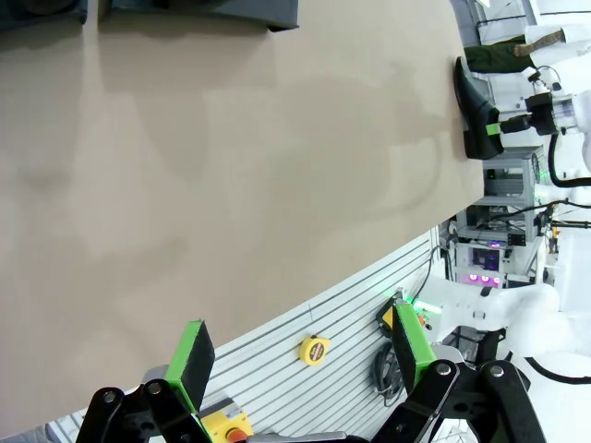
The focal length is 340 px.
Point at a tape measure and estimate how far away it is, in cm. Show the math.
Pixel: (315, 346)
Opposite edges: (308, 365), (317, 337)
Size in the image = √((317 - 308)² + (365 - 337)²) = 29 px
Real size ≈ 5.9 cm
Depth = focal length · real size / size in the image = 340 · 5.9 / 29 = 69.2 cm
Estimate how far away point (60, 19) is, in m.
0.215
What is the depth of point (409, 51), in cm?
60.2
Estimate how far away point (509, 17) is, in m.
2.690
